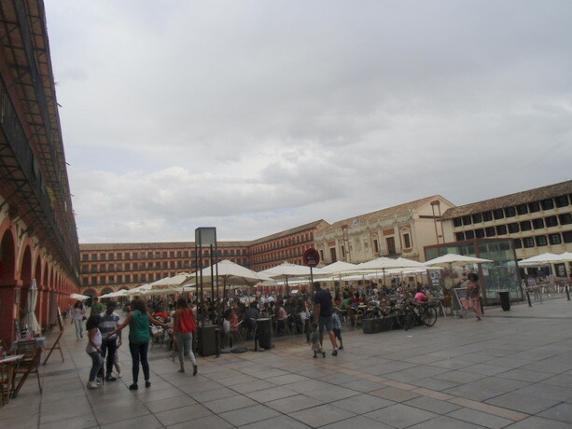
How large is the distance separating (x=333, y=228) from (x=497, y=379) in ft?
176

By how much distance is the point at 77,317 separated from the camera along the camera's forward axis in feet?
51.6

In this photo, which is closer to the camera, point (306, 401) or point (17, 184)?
point (306, 401)

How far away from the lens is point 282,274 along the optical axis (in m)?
14.8

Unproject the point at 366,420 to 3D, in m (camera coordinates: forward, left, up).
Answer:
(4.28, -0.87, -2.23)

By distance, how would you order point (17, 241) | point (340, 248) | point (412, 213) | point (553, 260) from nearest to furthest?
point (17, 241) → point (553, 260) → point (412, 213) → point (340, 248)

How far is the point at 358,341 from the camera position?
32.6ft

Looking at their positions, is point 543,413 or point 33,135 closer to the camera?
point 543,413

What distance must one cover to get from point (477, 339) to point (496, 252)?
9.78 metres

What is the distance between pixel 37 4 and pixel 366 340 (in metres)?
10.6

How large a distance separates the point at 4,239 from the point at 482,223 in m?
42.8

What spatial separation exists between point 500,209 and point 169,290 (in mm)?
34578

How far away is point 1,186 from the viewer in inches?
340

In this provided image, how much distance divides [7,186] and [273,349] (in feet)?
23.9

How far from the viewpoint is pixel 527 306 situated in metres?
15.9

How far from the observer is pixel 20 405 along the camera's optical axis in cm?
584

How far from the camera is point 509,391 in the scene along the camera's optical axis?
495 centimetres

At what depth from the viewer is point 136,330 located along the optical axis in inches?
255

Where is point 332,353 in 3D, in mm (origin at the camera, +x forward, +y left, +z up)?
(8211, -972, -2906)

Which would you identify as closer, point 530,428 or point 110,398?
point 530,428

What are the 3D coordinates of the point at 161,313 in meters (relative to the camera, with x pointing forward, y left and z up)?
(13.12, 4.13, -3.31)

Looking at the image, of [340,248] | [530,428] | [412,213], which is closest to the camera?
[530,428]

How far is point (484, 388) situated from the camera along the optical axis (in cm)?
514
